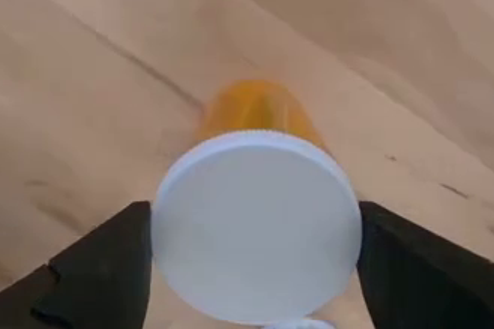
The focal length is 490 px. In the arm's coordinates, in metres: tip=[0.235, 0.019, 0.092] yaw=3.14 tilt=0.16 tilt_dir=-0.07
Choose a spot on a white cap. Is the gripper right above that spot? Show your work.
White cap: at (257, 229)
Where the gripper would land: (259, 219)
Error right in the image ≈ 0.000 m
Error up in the image ≈ 0.002 m
Image right, in the arm's axes = (cos(yaw), sin(yaw)) = (cos(3.14), sin(3.14)) = (-1.000, 0.002)
Image up, in the arm's axes = (-sin(yaw), cos(yaw)) = (-0.002, -1.000)
Move = error right * image right + error up * image up = 0.000 * (-1.000, 0.002) + 0.002 * (-0.002, -1.000) = (0.000, -0.002) m
Goal = tip + move = (0.235, 0.019) + (0.000, -0.002) = (0.235, 0.017) m
Length of the move = sqrt(0.000^2 + (-0.002)^2) = 0.002 m
Lined up (within 0.02 m)? 0.002 < 0.02, so yes
